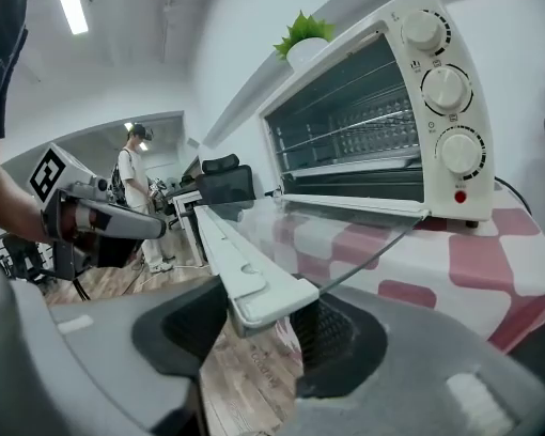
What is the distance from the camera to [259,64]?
2.441 ft

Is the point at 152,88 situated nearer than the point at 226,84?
No

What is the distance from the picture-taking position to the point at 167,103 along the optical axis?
1.907m

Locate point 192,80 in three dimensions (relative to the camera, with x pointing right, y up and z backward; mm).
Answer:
(-1233, 2156, -1837)

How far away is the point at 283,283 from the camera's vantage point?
0.090 meters

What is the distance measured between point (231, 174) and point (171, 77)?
7.853 feet

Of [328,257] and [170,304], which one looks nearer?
[170,304]

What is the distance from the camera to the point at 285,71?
78.8 cm

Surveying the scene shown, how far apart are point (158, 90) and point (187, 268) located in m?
2.783

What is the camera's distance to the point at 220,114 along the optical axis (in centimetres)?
139.2

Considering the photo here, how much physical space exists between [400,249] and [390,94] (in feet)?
1.258

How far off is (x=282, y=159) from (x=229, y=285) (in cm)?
37.9

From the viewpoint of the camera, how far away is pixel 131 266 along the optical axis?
1712mm

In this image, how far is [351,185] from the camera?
0.275 m

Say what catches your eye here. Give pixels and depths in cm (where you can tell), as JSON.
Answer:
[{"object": "hinge", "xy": [355, 203], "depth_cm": 24.5}, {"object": "glass pane", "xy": [344, 240]}]

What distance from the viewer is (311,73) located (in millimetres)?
203

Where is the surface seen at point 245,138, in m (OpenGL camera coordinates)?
(-0.262, 0.781, -1.452)

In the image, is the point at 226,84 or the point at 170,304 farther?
the point at 226,84
